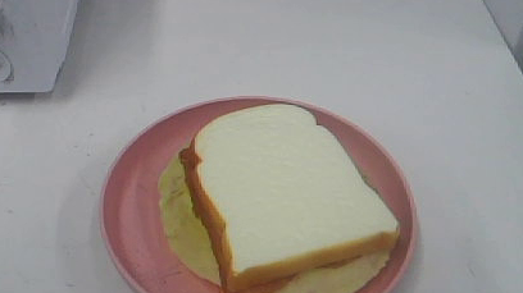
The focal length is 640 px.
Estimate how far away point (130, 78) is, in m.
0.56
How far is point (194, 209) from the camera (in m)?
0.43
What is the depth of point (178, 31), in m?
0.61
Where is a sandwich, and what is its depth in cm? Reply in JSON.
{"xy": [291, 230], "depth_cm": 38.5}
